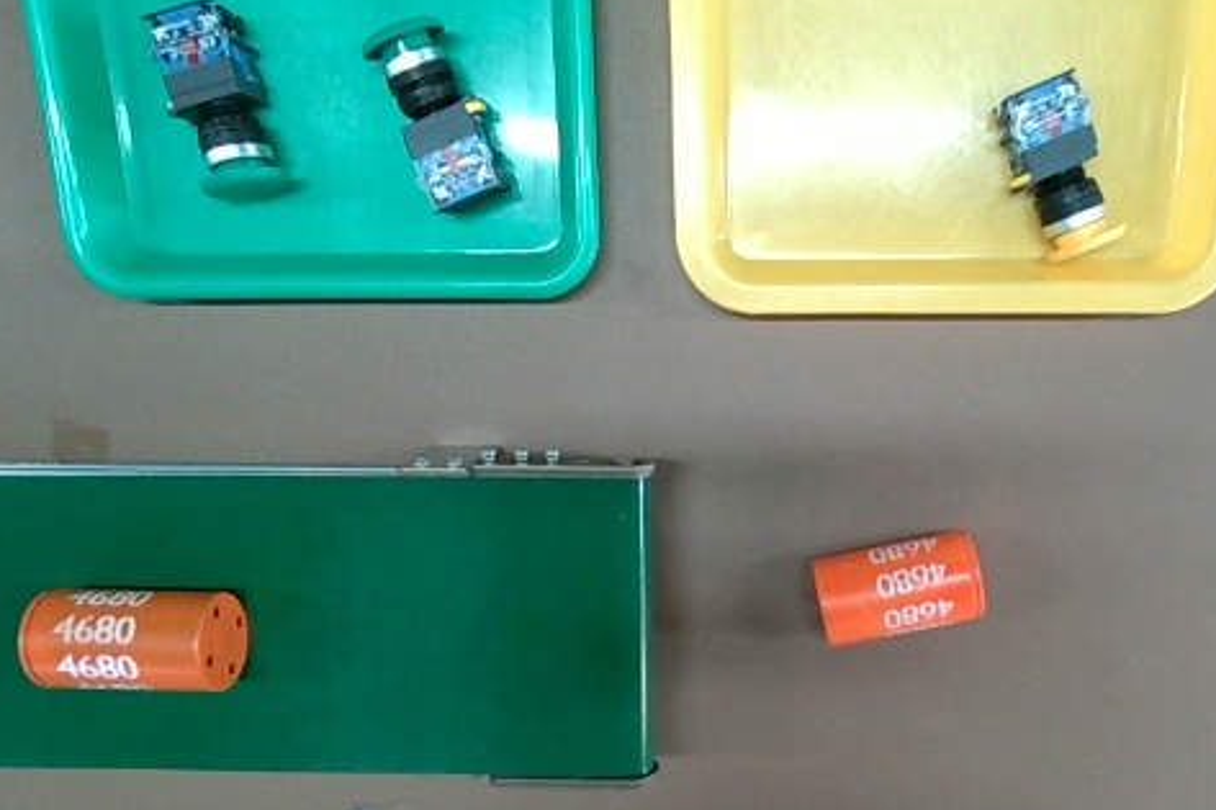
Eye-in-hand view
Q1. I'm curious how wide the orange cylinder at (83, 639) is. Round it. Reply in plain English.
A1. My estimate is 4 cm.

